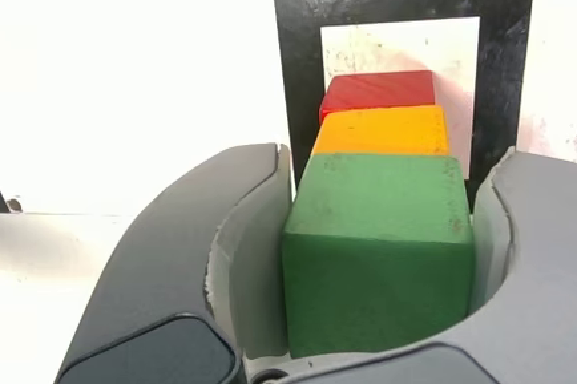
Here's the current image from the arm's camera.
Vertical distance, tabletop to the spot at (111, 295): 6.4 inches
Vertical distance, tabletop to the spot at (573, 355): 6.6 inches
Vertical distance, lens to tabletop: 8.5 inches
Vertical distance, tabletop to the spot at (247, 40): 0.0 inches
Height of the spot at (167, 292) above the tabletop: 6.3 inches
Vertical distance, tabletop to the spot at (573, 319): 6.4 inches
